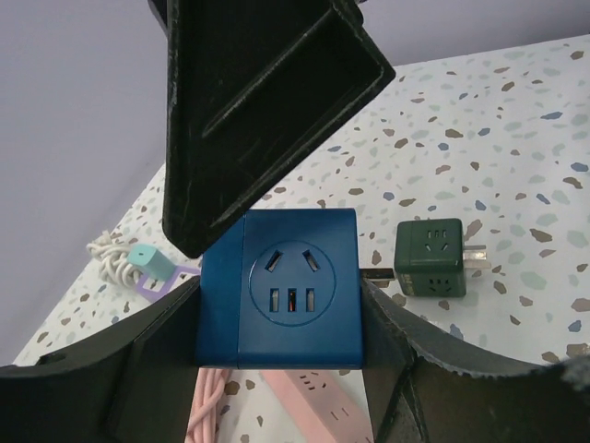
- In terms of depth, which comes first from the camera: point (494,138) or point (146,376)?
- Point (146,376).
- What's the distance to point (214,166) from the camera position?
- 4.2 inches.
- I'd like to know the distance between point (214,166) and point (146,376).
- 2.3 inches.
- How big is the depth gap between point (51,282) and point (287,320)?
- 18.2 inches.
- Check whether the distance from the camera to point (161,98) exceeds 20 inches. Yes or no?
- Yes.
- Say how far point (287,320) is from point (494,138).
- 16.5 inches.
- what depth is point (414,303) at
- 13.7 inches.
